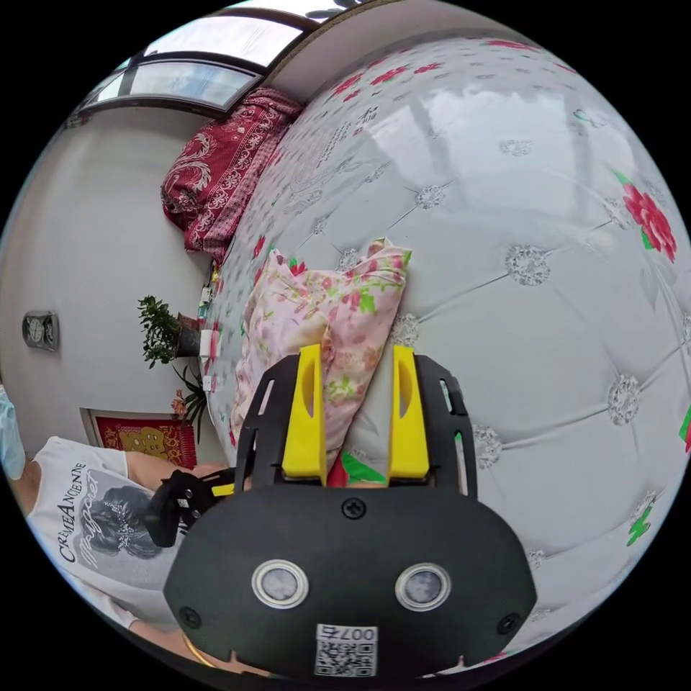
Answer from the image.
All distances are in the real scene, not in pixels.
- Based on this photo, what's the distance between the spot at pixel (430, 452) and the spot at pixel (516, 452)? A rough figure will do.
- about 9 centimeters
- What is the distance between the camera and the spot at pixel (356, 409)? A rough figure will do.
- about 18 centimeters
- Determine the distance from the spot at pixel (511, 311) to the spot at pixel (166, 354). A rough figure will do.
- about 130 centimeters
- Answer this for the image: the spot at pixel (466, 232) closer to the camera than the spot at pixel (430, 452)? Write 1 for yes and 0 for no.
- 0
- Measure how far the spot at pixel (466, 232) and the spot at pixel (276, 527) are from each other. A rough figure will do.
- about 21 centimeters
